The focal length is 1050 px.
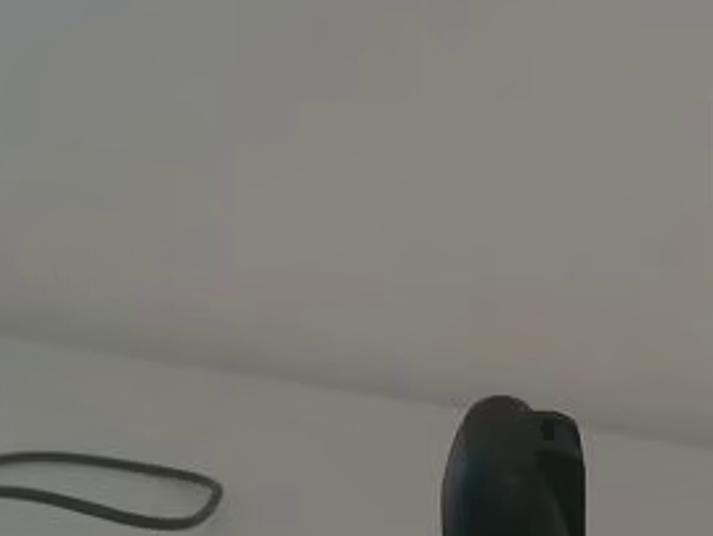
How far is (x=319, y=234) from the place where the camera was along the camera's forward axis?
2.190 ft

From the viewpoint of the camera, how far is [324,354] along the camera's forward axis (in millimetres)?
691

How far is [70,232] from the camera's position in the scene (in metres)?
0.74

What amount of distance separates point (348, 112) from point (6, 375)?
270 mm

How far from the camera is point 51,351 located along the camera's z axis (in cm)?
70.6

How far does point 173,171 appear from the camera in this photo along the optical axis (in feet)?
2.27

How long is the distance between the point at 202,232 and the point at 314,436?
0.17 meters

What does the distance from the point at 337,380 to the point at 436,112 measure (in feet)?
0.61

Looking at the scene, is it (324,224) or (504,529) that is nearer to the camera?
(504,529)

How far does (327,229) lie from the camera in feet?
2.18

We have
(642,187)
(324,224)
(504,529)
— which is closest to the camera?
(504,529)

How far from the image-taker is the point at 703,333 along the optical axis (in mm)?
587

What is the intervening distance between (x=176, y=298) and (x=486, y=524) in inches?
23.39

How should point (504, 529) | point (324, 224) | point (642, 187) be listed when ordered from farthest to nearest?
point (324, 224) > point (642, 187) > point (504, 529)

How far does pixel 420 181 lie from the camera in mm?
629

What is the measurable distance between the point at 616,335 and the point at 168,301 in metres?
0.30

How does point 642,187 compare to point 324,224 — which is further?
point 324,224

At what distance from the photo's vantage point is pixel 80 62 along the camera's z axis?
69.4 centimetres

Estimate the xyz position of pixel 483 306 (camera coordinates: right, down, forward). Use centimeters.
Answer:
(7.8, 2.4, 63.7)

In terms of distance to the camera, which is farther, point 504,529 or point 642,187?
point 642,187

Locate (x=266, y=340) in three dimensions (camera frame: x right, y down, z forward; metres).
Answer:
(-0.059, 0.050, 0.706)

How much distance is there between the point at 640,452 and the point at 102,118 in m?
0.40

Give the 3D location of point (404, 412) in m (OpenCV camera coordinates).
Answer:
(0.029, 0.088, 0.626)
